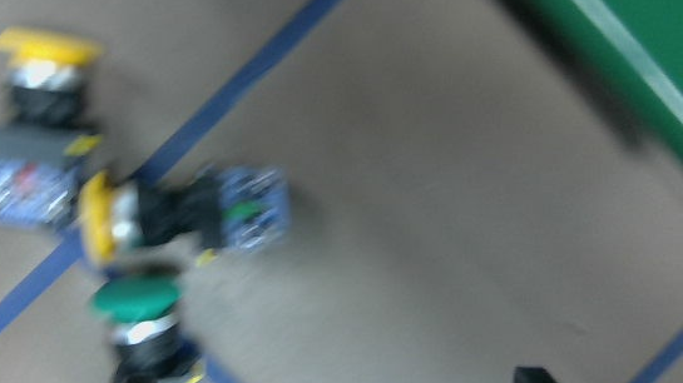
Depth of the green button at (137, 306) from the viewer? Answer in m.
approx. 0.255 m
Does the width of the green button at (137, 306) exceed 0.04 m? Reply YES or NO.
NO
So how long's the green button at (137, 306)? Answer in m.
approx. 0.039 m
